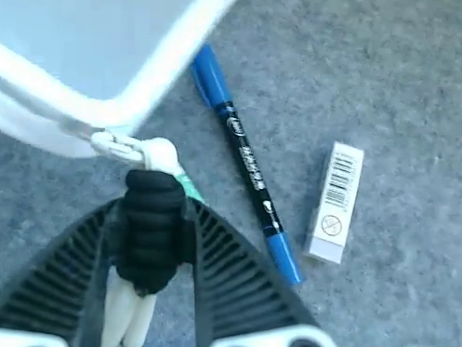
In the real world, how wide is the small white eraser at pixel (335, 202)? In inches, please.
Roughly 0.7 inches.
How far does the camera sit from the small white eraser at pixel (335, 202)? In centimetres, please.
Its depth is about 21.3 centimetres.
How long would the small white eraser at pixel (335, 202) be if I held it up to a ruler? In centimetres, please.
It's about 6.0 centimetres long.
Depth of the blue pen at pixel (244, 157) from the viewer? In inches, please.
Its depth is about 8.7 inches.
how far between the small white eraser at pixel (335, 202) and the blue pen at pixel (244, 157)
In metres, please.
I get 0.050 metres.
